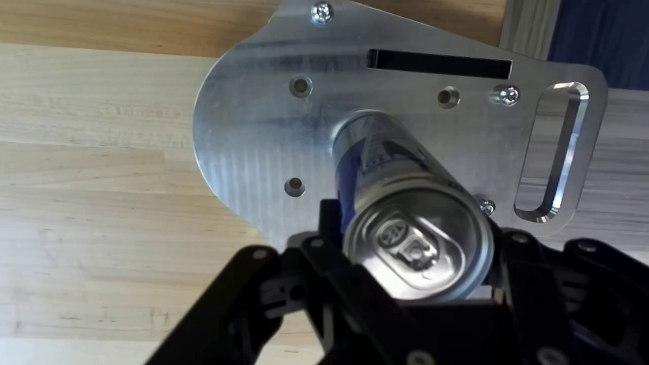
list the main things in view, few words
drink can, metal plate with screws, black gripper, wooden surface
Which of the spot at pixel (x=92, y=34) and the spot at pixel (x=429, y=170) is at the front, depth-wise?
spot at pixel (x=429, y=170)
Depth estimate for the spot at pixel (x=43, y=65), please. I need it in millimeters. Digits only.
253
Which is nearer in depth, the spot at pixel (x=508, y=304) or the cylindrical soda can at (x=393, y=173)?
spot at pixel (x=508, y=304)
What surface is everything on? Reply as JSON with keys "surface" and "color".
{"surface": "wood", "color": "light brown"}
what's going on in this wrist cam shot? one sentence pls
A black gripper is around a silver and blue drink can, seen from above over a metal plate on a wooden surface.
